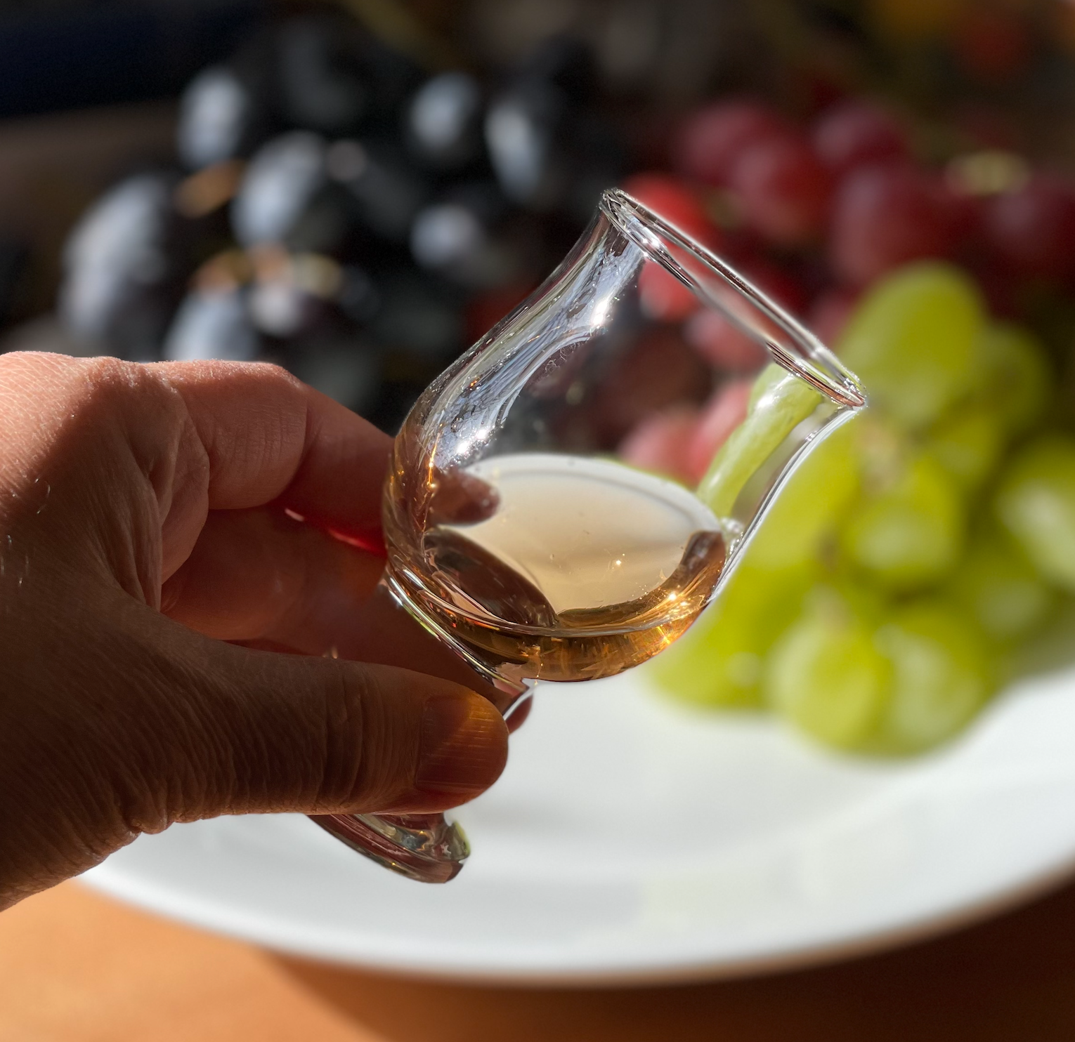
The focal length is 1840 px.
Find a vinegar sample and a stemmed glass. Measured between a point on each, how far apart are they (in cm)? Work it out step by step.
Vinegar sample: pixel (571, 566), depth ≈ 26.5 cm
Stemmed glass: pixel (584, 479), depth ≈ 28.0 cm
Difference in the image plane ≈ 1.3 cm
Depth difference = 28.0 − 26.5 = 1.5 cm
Distance = √(difference in the image plane² + depth difference²) = √(1.3² + 1.5²) = 2.0 cm
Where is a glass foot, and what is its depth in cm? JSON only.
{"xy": [403, 842], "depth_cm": 26.5}
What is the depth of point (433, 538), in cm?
26.8
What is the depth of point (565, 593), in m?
0.263
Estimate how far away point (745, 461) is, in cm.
25.9
